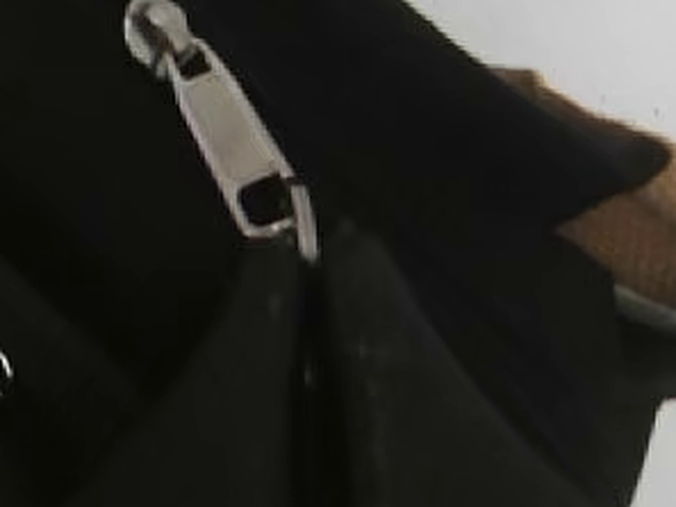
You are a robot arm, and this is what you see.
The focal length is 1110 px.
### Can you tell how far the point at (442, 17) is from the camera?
34.0 cm

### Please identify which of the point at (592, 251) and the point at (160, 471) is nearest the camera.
the point at (160, 471)

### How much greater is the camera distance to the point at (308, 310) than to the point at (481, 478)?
2.6 cm

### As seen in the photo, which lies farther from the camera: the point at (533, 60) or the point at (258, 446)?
the point at (533, 60)

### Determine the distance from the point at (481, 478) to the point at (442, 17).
27.7 cm

